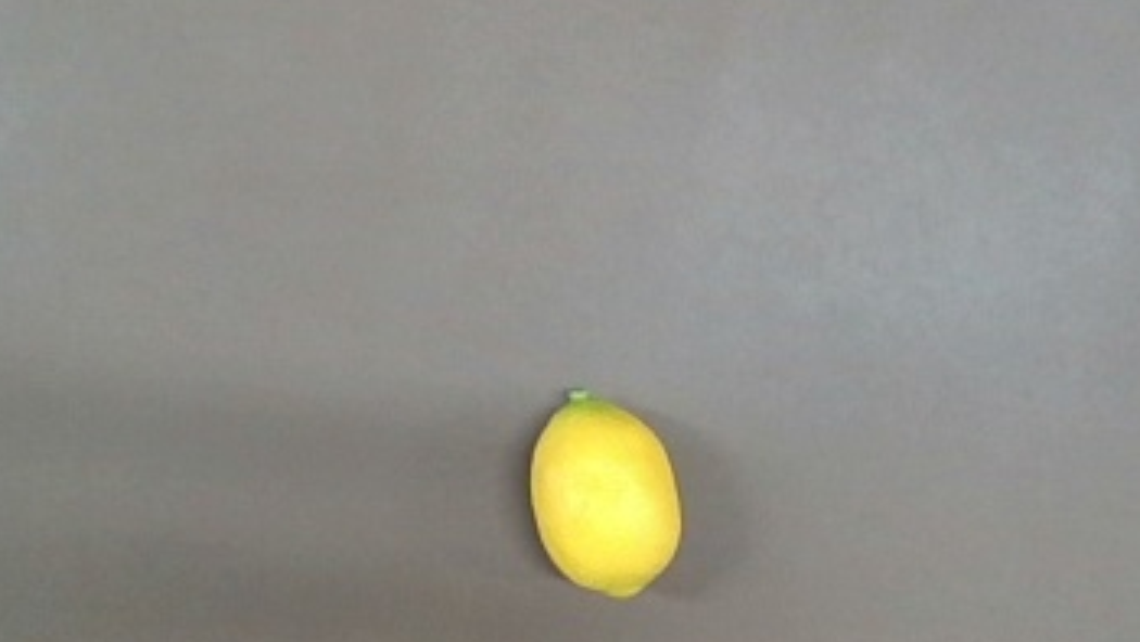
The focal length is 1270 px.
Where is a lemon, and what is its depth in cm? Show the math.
Pixel: (607, 506)
Opposite edges: (605, 402), (605, 591)
Size in the image = 591 - 402 = 189 px
Actual size ≈ 8.3 cm
Distance = focal length · actual size / size in the image = 1270 · 8.3 / 189 = 55.8 cm
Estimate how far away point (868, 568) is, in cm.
60.0
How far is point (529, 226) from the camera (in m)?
0.59
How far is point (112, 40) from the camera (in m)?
0.58
